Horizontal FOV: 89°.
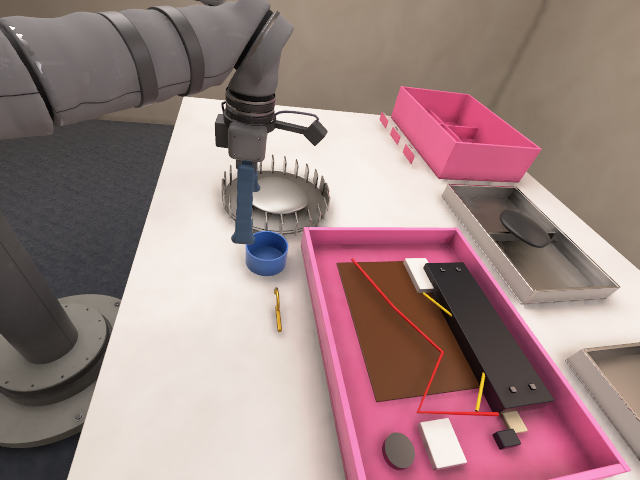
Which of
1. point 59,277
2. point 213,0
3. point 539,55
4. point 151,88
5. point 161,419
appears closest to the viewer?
point 151,88

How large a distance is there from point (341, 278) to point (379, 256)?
129 millimetres

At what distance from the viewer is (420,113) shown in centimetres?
122.7

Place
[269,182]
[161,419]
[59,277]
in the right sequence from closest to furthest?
1. [161,419]
2. [269,182]
3. [59,277]

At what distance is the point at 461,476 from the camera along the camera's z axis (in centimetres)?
46.1

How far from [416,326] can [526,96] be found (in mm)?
2801

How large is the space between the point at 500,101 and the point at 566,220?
226.9cm

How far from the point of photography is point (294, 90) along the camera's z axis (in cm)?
253.9

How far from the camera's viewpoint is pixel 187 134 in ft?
3.48

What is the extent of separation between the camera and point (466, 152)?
3.480 feet

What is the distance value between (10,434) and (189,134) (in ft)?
3.44

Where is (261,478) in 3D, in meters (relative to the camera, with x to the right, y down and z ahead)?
(-0.078, 0.320, 0.433)

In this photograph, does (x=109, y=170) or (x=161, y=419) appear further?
(x=109, y=170)

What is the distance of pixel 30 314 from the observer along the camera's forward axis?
0.89m

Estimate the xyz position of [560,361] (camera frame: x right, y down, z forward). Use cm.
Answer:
(48.4, 24.4, 65.0)

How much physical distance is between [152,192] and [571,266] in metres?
2.01

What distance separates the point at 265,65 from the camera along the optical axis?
35.6 centimetres

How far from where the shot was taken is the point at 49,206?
170.7 cm

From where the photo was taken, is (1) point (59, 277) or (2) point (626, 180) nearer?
(1) point (59, 277)

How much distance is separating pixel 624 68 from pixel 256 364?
2677 mm

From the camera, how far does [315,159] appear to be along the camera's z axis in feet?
3.54

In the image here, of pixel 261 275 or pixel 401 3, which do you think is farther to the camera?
pixel 401 3

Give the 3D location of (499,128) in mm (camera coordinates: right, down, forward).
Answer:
(711, -442, 1279)
